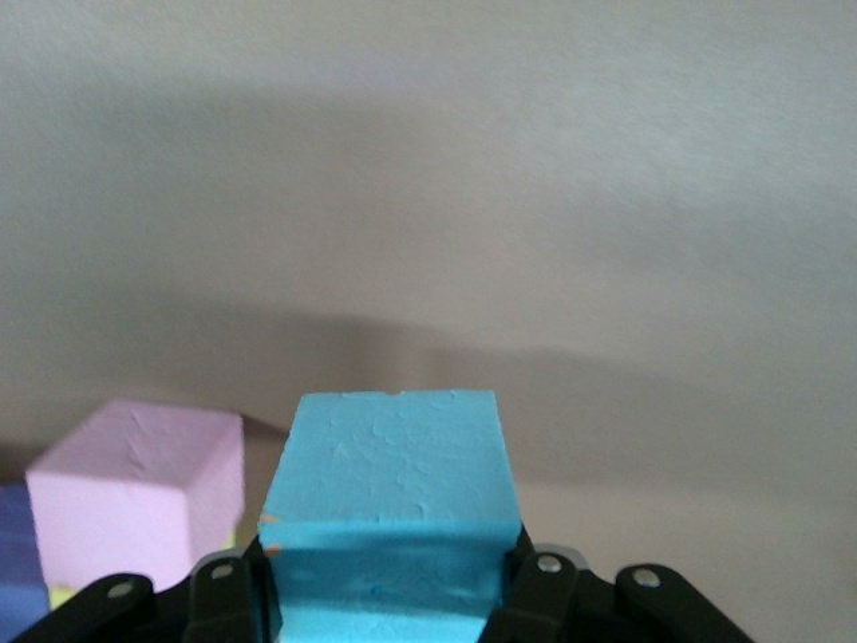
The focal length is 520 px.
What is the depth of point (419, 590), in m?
0.122
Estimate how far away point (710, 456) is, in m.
0.260
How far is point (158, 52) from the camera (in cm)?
19.8
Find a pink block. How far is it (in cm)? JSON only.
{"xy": [138, 494], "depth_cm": 19.5}
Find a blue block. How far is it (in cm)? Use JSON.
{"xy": [391, 521], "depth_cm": 11.8}
